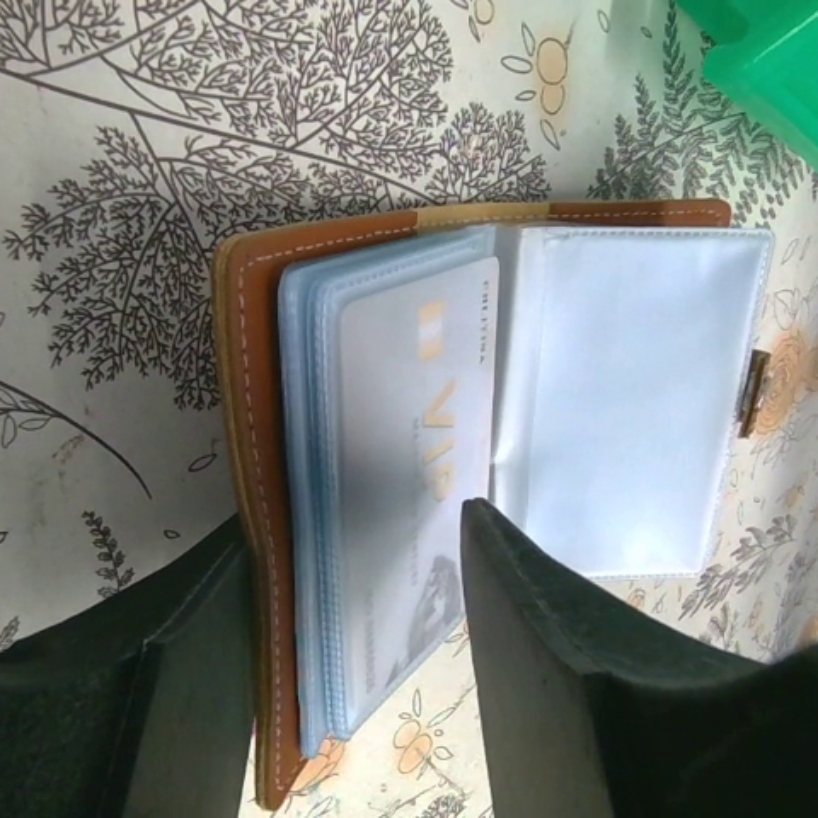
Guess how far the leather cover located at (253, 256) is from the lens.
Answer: Roughly 11.0cm from the viewpoint.
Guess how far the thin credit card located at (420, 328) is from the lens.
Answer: Roughly 13.5cm from the viewpoint.
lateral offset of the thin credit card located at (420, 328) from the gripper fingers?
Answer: Something like 0.9cm right.
